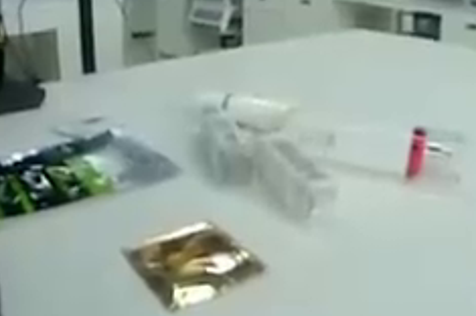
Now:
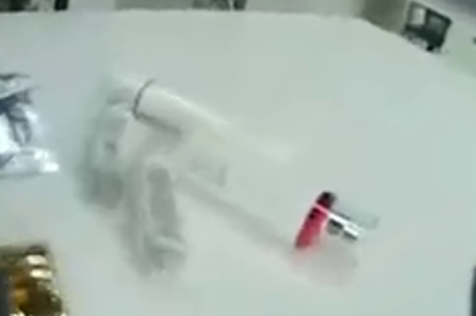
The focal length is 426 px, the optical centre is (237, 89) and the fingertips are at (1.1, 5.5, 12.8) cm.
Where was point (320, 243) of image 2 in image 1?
[425, 168]
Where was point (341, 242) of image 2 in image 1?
[441, 161]
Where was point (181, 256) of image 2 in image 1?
[332, 194]
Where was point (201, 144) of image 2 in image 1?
[301, 124]
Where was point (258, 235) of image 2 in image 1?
[375, 175]
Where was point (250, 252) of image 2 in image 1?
[374, 188]
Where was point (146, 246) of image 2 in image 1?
[300, 196]
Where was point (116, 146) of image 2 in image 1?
[235, 136]
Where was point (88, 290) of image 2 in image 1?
[261, 243]
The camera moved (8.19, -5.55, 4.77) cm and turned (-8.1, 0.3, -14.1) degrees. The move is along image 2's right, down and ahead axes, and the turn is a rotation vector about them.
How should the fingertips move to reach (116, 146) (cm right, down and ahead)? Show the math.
In image 1: (235, 136)
Lens distortion: small
With the camera's turn undone = (235, 136) rotated by (8.1, -0.3, 14.1) degrees = (229, 74)
Disparity in x = 229 - 116 = 113 px
Pixels from centre = 229 - 237 = -8 px
Depth = (focal length × move right - pixels from centre × move ahead) / disparity = (426 × 8.19 - (-8) × 4.77) / 113 = (3488.94 - (-38.16)) / 113 = 3527.1 / 113 = 31.2 cm
Right of the camera ≈ -9.2 cm
Down from the camera ≈ 4.3 cm
From the fingertips = (right, down, depth) - fingertips = (-9.2, 4.3, 31.2) - (1.1, 5.5, 12.8) = (-10.3, -1.2, 18.4) cm
If I closed now, would that point be between the fingertips? no
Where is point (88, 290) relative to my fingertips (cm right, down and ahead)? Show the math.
In image 1: (261, 243)
Lens distortion: too large to triangulate
Depth by eye ≈ 21.6 cm
Right of the camera ≈ -8.6 cm
Down from the camera ≈ 11.6 cm
From the fingertips = (right, down, depth) - fingertips = (-8.6, 11.6, 21.6) - (1.1, 5.5, 12.8) = (-9.7, 6.1, 8.8) cm
If I closed now, would that point be between the fingertips? no
